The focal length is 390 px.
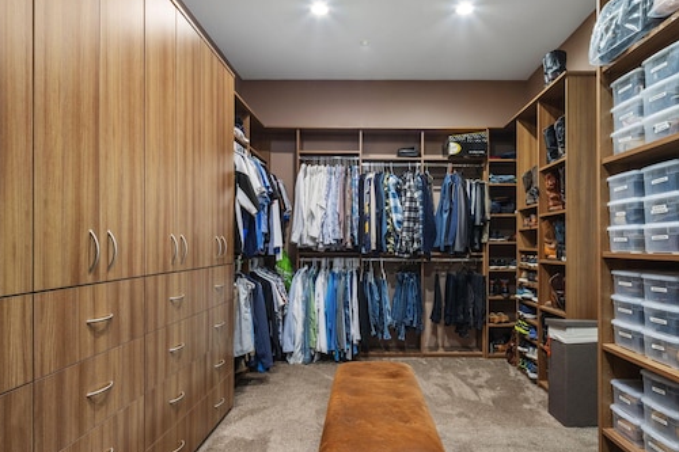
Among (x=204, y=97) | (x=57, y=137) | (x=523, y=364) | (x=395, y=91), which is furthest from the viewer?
(x=395, y=91)

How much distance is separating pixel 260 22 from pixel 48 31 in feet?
7.66

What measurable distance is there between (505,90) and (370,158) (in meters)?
1.65

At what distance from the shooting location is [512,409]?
2.63 metres

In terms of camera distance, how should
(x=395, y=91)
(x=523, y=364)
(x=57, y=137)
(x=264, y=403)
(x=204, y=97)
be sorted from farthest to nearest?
(x=395, y=91) → (x=523, y=364) → (x=264, y=403) → (x=204, y=97) → (x=57, y=137)

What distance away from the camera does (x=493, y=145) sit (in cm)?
424

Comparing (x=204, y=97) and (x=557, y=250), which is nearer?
(x=204, y=97)

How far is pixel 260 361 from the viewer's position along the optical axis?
137 inches

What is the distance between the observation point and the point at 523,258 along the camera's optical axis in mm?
3596

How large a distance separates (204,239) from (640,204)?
2.11 metres

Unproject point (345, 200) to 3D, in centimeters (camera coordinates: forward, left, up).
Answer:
(395, -8, 25)

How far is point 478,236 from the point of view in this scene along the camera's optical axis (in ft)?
12.9

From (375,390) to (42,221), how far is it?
4.54 ft

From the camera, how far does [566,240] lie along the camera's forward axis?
2.67 meters

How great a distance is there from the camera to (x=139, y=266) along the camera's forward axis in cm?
163

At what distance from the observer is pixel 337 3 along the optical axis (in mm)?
2964

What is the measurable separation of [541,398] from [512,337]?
1050mm

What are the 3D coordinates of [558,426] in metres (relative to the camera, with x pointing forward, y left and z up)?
(2.34, -1.42, -1.30)

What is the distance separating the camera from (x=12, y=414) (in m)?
1.04

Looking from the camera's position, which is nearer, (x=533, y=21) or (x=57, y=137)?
(x=57, y=137)

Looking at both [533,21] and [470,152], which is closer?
[533,21]

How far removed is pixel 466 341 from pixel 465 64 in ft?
9.37

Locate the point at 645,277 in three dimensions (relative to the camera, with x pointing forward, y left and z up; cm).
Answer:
(132, -111, -19)
